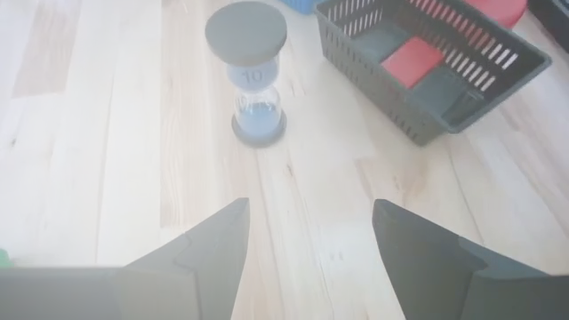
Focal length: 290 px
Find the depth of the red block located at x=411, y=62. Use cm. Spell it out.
Twenty-six centimetres

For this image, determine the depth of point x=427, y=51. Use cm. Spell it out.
Twenty-six centimetres

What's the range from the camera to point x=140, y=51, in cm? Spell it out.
Twenty-nine centimetres

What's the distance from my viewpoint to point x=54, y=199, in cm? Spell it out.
Twenty-two centimetres

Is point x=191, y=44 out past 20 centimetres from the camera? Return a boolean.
True

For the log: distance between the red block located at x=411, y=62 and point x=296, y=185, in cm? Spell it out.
Fifteen centimetres

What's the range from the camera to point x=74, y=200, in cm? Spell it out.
Twenty-two centimetres

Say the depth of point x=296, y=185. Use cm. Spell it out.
Twenty-three centimetres

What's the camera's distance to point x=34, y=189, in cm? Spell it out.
Twenty-two centimetres

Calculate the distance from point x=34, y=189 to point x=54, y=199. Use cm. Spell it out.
Two centimetres

